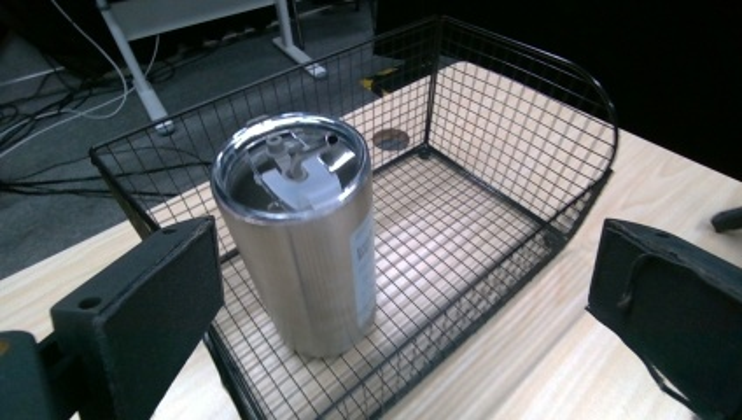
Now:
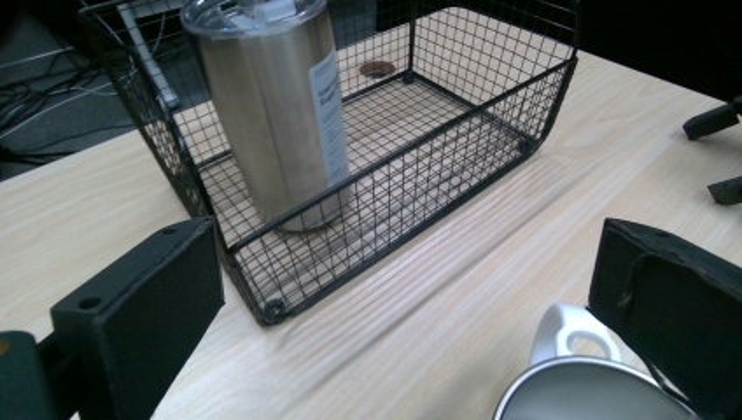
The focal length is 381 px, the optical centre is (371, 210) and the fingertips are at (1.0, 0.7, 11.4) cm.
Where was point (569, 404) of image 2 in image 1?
out of view
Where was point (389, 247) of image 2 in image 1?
[419, 374]
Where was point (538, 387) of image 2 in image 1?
out of view
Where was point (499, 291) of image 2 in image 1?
out of view
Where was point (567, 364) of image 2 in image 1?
out of view
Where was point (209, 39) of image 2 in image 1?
[246, 221]
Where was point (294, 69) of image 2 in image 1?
[335, 240]
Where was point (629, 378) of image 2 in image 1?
out of view
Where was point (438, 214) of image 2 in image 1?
[467, 331]
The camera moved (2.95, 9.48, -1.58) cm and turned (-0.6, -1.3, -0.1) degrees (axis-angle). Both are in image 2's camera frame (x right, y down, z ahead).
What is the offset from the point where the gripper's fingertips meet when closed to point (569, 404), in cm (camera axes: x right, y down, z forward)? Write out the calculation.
In image 1: out of view, so can't triangulate
Estimated depth ~ 15.9 cm
Right of the camera = (x - centre x) * depth / focal length = (569 - 371) * 15.9 / 381 = 8.3 cm
Down from the camera = (y - centre y) * depth / focal length = (404 - 210) * 15.9 / 381 = 8.1 cm
From the fingertips = (right, down, depth) - fingertips = (8.3, 8.1, 15.9) - (1.0, 0.7, 11.4) = (7.3, 7.4, 4.5) cm
Between the fingers? no
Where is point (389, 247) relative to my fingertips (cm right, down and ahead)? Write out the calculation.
In image 1: (419, 374)
Lens distortion: small
Without the rotation = (419, 374) rotated by (0.6, 1.3, 0.1) degrees = (427, 370)
Disparity in y = 370 - 247 = 123 px
Pixels from centre = 370 - 210 = 160 px
Depth = (focal length * move down - pixels from centre * move ahead) / disparity = (381 * 9.48 - 160 * (-1.58)) / 123 = (3611.88 - (-252.8)) / 123 = 3864.68 / 123 = 31.4 cm
Right of the camera = (x - centre x) * depth / focal length = (389 - 371) * 31.4 / 381 = 1.5 cm
Down from the camera = (y - centre y) * depth / focal length = (247 - 210) * 31.4 / 381 = 3.0 cm
From the fingertips = (right, down, depth) - fingertips = (1.5, 3.0, 31.4) - (1.0, 0.7, 11.4) = (0.5, 2.3, 20.0) cm
Between the fingers? no
